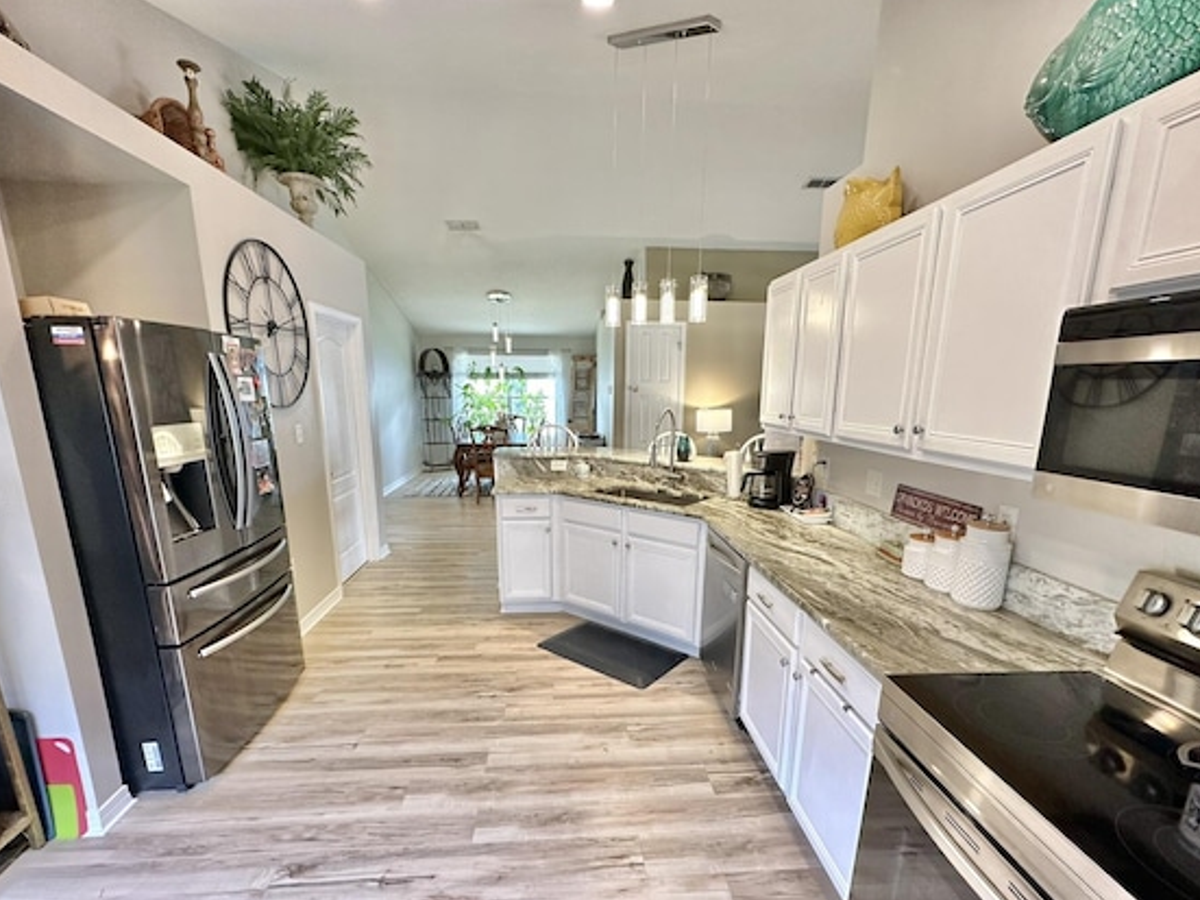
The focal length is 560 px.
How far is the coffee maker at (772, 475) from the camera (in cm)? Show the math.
Edge pixels: (768, 450), (768, 509)
Physical size ≈ 32.1 cm
Size in the image = 509 − 450 = 59 px
Depth = focal length × physical size / size in the image = 560 × 32.1 / 59 = 304.7 cm
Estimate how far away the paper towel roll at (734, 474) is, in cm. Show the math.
Edge pixels: (734, 450), (734, 498)
Physical size ≈ 29.0 cm
Size in the image = 498 − 450 = 48 px
Depth = focal length × physical size / size in the image = 560 × 29.0 / 48 = 338.3 cm
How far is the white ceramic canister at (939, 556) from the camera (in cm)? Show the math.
Edge pixels: (954, 528), (942, 592)
Physical size ≈ 22.1 cm
Size in the image = √((954 − 942)² + (592 − 528)²) = 65 px
Depth = focal length × physical size / size in the image = 560 × 22.1 / 65 = 190.4 cm
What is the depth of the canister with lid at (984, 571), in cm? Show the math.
Edge pixels: (989, 521), (974, 609)
Physical size ≈ 27.3 cm
Size in the image = √((989 − 974)² + (609 − 521)²) = 89 px
Depth = focal length × physical size / size in the image = 560 × 27.3 / 89 = 171.8 cm
